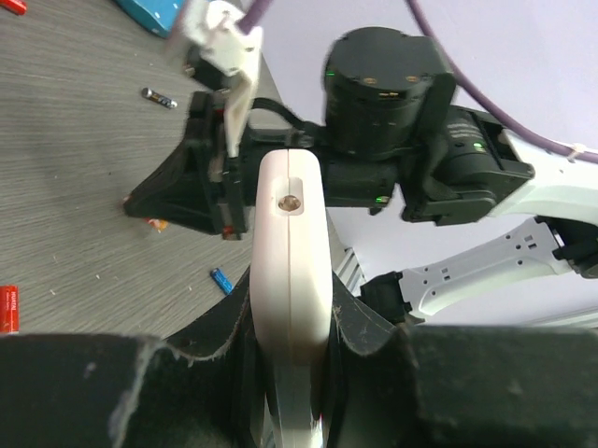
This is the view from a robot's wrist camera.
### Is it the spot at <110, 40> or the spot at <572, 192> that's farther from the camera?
It would be the spot at <110, 40>.

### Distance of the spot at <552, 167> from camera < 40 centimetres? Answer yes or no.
yes

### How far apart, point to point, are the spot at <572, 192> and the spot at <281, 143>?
I'd say 22.8 centimetres.

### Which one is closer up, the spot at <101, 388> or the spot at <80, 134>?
The spot at <101, 388> is closer.

